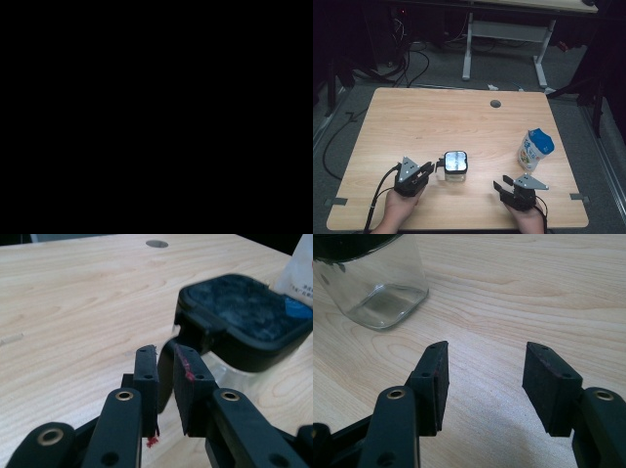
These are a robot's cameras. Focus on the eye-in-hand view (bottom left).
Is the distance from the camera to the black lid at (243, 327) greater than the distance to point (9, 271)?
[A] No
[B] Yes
A
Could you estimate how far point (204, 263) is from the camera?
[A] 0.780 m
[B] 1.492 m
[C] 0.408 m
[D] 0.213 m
C
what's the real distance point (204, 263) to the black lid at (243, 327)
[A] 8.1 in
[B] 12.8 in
B
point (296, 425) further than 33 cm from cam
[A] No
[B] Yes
A
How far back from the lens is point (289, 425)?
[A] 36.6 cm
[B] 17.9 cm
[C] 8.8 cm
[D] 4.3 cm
B
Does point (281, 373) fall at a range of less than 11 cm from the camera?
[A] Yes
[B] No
B
